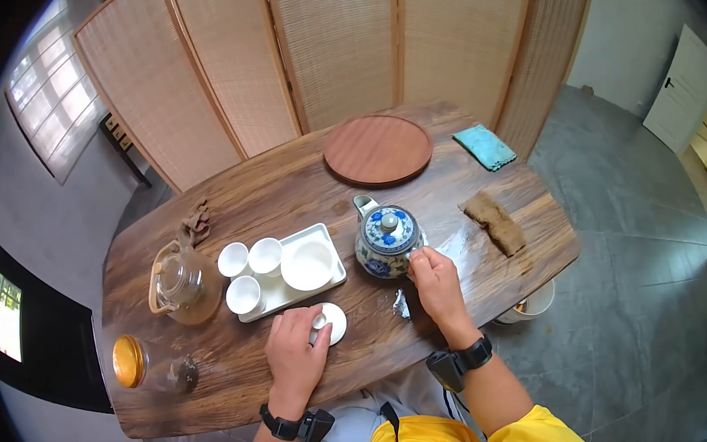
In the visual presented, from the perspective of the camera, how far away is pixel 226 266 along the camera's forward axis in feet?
1.374

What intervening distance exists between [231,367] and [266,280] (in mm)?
176

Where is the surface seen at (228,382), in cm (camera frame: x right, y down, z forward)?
(-22.8, 27.4, 36.0)

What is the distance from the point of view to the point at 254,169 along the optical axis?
62.9cm

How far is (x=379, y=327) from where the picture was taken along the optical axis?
0.391 metres

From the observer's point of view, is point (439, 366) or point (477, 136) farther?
point (477, 136)

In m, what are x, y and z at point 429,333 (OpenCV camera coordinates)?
(0.117, 0.175, 0.373)

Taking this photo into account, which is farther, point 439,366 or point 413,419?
point 413,419

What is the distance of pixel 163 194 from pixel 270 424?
217.1cm

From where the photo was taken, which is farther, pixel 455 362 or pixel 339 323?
pixel 339 323

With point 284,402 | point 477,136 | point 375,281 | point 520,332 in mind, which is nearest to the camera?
point 284,402

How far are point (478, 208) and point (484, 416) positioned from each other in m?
0.377

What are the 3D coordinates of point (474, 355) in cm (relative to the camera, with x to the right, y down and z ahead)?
(16.0, 17.7, 29.0)

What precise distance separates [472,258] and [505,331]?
876 millimetres

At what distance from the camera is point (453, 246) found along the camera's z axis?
44.8cm

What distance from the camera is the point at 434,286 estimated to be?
32.1 centimetres

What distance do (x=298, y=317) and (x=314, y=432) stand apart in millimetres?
179

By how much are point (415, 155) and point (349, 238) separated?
234 millimetres

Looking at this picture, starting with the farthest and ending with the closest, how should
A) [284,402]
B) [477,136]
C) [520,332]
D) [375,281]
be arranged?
[520,332] > [477,136] > [375,281] > [284,402]

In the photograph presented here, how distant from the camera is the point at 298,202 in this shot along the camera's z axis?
548 mm

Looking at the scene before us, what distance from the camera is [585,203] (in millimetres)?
1271

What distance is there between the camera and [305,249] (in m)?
0.420

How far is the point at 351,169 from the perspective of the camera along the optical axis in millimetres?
554
